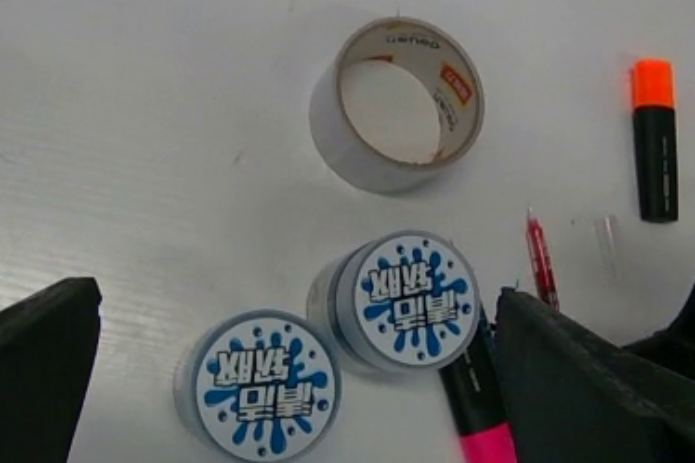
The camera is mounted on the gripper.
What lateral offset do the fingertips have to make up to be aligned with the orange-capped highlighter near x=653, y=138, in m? Estimate: 0.211 m to the right.
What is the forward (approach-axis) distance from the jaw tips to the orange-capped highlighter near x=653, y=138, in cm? The orange-capped highlighter near x=653, y=138 is 24.7 cm ahead.
